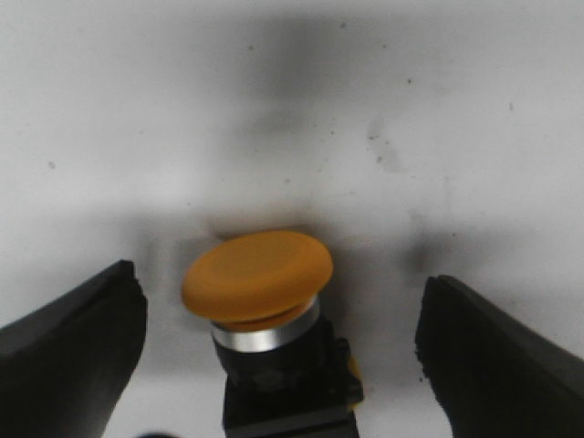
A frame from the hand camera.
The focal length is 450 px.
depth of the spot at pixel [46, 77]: 4.7 inches
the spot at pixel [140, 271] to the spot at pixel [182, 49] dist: 2.5 inches
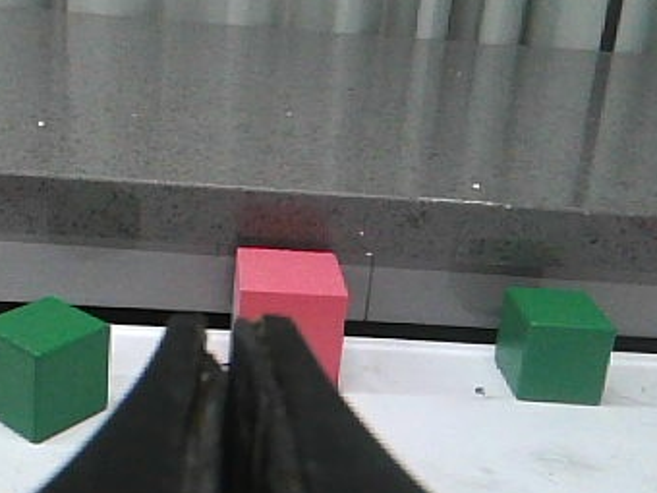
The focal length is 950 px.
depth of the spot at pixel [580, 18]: 47.3 inches
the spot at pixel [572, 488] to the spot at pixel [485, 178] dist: 8.5 inches
